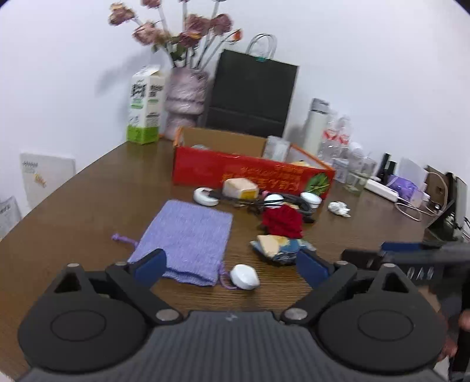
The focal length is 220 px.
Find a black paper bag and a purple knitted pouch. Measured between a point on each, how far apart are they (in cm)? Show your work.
Black paper bag: pixel (250, 91), depth ≈ 62.4 cm
Purple knitted pouch: pixel (187, 238), depth ≈ 24.4 cm
Difference across the image ≈ 38.7 cm
Depth difference = 62.4 - 24.4 = 38.0 cm
Total distance = sqrt(difference across the image^2 + depth difference^2) = sqrt(38.7^2 + 38.0^2) = 54.2 cm
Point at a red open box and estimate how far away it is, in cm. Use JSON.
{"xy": [250, 173], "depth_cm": 38.6}
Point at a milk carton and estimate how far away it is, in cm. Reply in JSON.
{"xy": [145, 109], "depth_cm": 52.8}
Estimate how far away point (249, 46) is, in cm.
63.2
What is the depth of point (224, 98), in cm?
62.8
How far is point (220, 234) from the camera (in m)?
0.268
